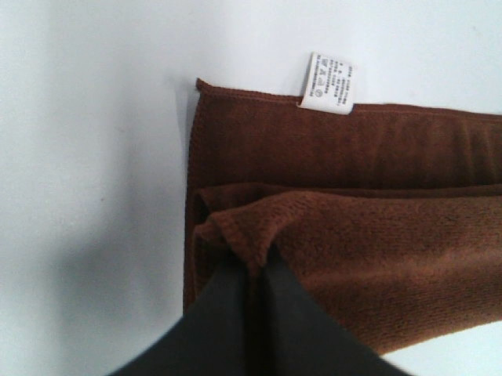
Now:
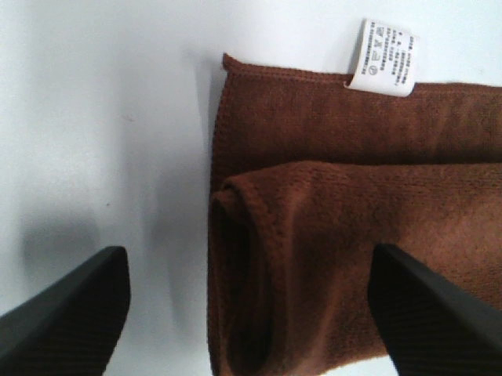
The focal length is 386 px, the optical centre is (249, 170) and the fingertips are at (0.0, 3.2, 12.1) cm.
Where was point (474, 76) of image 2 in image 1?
[406, 98]
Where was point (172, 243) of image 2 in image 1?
[154, 232]
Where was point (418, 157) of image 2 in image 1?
[361, 164]
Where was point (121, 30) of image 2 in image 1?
[116, 59]
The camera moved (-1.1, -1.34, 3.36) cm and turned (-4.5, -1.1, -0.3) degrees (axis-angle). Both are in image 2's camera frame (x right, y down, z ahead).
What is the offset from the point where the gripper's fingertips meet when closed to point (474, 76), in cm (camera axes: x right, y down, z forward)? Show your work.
Same point in image 1: (406, 98)
Lens distortion: small
With the camera's turn undone = (406, 98) rotated by (4.5, 1.1, 0.3) degrees = (418, 66)
Parallax in x = 418 - 474 = -56 px
Pixels from centre = 418 - 249 = 169 px
Depth = (focal length * move right - pixels from centre * move ahead) / parallax = (386 * (-1.1) - 169 * 3.36) / (-56) = (-424.6 - 567.84) / (-56) = -992.44 / (-56) = 17.7 cm
Right of the camera = (x - centre x) * depth / focal length = (474 - 249) * 17.7 / 386 = 10.3 cm
Down from the camera = (y - centre y) * depth / focal length = (76 - 170) * 17.7 / 386 = -4.3 cm
From the fingertips = (right, down, depth) - fingertips = (10.3, -4.3, 17.7) - (0.0, 3.2, 12.1) = (10.3, -7.5, 5.6) cm
Is that point where the fingertips would close? no
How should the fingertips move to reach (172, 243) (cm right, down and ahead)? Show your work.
Same point in image 1: (154, 232)
Lens distortion: small
With the camera's turn undone = (154, 232) rotated by (4.5, 1.1, 0.3) degrees = (162, 201)
Parallax in y = 201 - 243 = -42 px
Pixels from centre = 201 - 170 = 31 px
Depth = (focal length * move down - pixels from centre * move ahead) / parallax = (386 * (-1.34) - 31 * 3.36) / (-42) = (-517.24 - 104.16) / (-42) = -621.4 / (-42) = 14.8 cm
Right of the camera = (x - centre x) * depth / focal length = (172 - 249) * 14.8 / 386 = -3.0 cm
Down from the camera = (y - centre y) * depth / focal length = (243 - 170) * 14.8 / 386 = 2.8 cm
From the fingertips = (right, down, depth) - fingertips = (-3.0, 2.8, 14.8) - (0.0, 3.2, 12.1) = (-3.0, -0.4, 2.7) cm
Is that point where the fingertips would close? no
